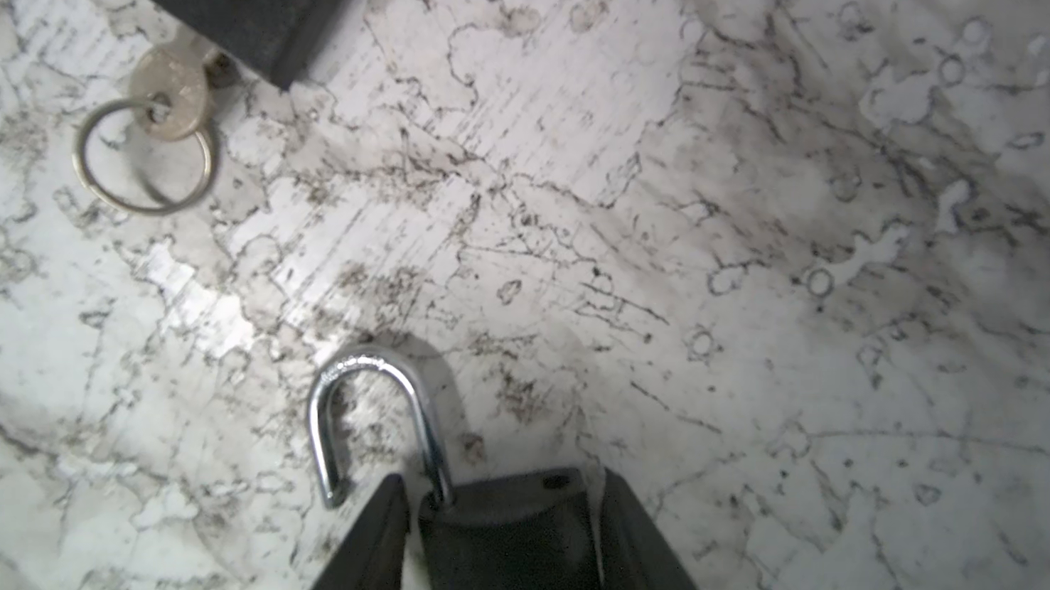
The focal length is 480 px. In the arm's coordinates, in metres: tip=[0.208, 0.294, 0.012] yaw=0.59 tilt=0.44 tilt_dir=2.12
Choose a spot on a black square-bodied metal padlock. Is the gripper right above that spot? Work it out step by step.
Black square-bodied metal padlock: at (511, 567)
Spot straight below the gripper: (502, 503)
Gap right in the picture ~ 0.001 m
Gap up in the picture ~ -0.006 m
Picture right, in the arm's axes = (cos(yaw), sin(yaw)) = (cos(0.59), sin(0.59)) = (0.831, 0.556)
Picture up, in the arm's axes = (-sin(yaw), cos(yaw)) = (-0.556, 0.831)
Move = gap right * picture right + gap up * picture up = 0.001 * (0.831, 0.556) + (-0.006) * (-0.556, 0.831) = (0.004, -0.004) m
Goal = tip + move = (0.208, 0.294) + (0.004, -0.004) = (0.212, 0.290) m
Distance to move = sqrt(0.004**2 + (-0.004)**2) = 0.006 m
Lined up (within 0.02 m)? 0.006 < 0.02, so yes
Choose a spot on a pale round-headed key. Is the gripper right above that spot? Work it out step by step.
Pale round-headed key: at (171, 94)
Spot straight below the gripper: (502, 503)
Gap right in the picture ~ -0.059 m
Gap up in the picture ~ 0.074 m
Picture right, in the arm's axes = (cos(yaw), sin(yaw)) = (cos(0.59), sin(0.59)) = (0.831, 0.556)
Picture up, in the arm's axes = (-sin(yaw), cos(yaw)) = (-0.556, 0.831)
Move = gap right * picture right + gap up * picture up = -0.059 * (0.831, 0.556) + 0.074 * (-0.556, 0.831) = (-0.090, 0.029) m
Goal = tip + move = (0.208, 0.294) + (-0.090, 0.029) = (0.118, 0.323) m
Distance to move = sqrt((-0.090)**2 + 0.029**2) = 0.095 m
Lined up (within 0.02 m)? 0.095 >= 0.02, so no
